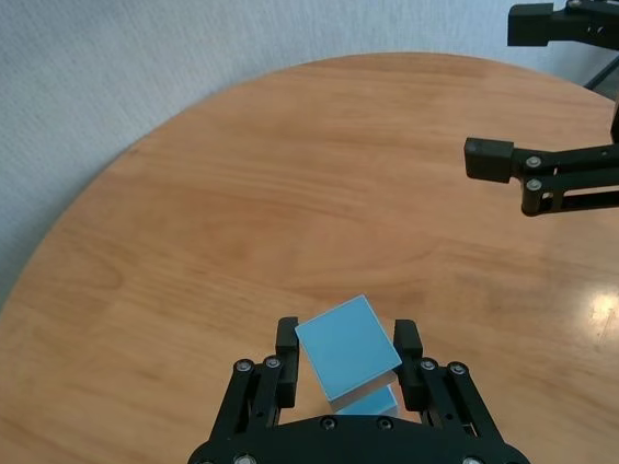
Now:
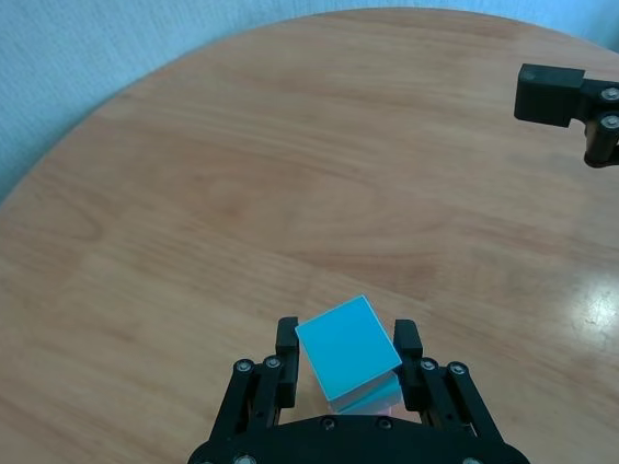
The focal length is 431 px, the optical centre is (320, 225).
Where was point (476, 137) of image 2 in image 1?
[454, 171]
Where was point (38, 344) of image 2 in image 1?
[73, 386]
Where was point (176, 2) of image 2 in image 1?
[176, 65]
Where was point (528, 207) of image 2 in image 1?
[504, 232]
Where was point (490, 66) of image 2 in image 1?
[463, 103]
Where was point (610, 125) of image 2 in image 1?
[533, 187]
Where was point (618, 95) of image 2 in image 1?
[538, 163]
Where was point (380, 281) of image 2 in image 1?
[376, 309]
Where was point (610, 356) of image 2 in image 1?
[582, 363]
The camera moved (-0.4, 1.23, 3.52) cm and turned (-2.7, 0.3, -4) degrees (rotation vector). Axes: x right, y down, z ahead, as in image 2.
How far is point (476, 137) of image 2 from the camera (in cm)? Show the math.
Match in image 1: (454, 171)
Lens distortion: small
Corrected for the turn = (454, 171) rotated by (2.7, -0.3, 4) degrees = (457, 160)
Disparity in y = 160 − 137 = 23 px
Pixels from centre = 160 − 225 = -65 px
Depth = (focal length × move down − pixels from centre × move ahead) ÷ disparity = (431 × 1.23 − (-65) × 3.52) ÷ 23 = (530.13 − (-228.8)) ÷ 23 = 758.93 ÷ 23 = 33.0 cm
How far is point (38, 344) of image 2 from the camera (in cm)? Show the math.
Match in image 1: (73, 386)
Lens distortion: small
Corrected for the turn = (73, 386) rotated by (2.7, -0.3, 4) degrees = (64, 346)
Disparity in x = 64 − 38 = 26 px
Pixels from centre = 64 − 320 = -256 px
Depth = (focal length × move right − pixels from centre × move ahead) ÷ disparity = (431 × (-0.4) − (-256) × 3.52) ÷ 26 = (-172.4 − (-901.12)) ÷ 26 = 728.72 ÷ 26 = 28.0 cm
